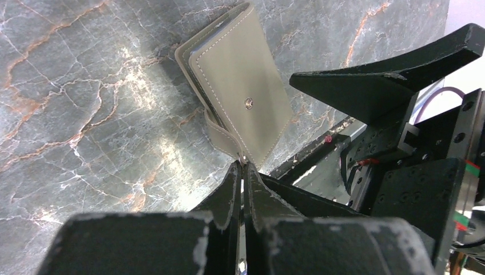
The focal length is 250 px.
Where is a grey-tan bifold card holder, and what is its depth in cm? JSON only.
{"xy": [225, 58], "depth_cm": 15.6}
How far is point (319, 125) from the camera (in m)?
0.290
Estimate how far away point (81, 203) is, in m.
0.152
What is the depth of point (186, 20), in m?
0.163
